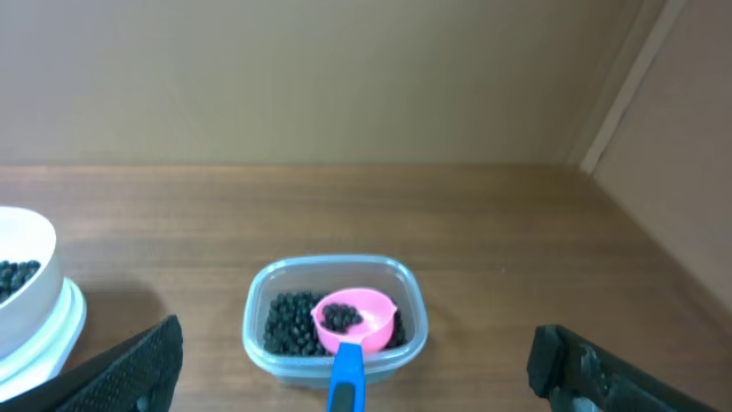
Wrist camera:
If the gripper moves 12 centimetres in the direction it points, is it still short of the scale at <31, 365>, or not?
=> yep
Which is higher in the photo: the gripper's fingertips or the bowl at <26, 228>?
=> the bowl at <26, 228>
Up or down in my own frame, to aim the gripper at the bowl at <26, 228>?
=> down
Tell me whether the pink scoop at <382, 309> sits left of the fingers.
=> nope
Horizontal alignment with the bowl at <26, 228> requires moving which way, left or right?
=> left
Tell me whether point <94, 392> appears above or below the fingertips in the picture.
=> below
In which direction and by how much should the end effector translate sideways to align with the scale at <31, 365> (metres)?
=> 0.29 metres to the left
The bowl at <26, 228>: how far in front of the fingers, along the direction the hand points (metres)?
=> 0.25 metres
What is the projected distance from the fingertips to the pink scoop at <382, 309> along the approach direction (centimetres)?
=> 21 centimetres
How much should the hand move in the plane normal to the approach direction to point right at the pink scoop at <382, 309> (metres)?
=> 0.02 metres to the right, then 0.17 metres down
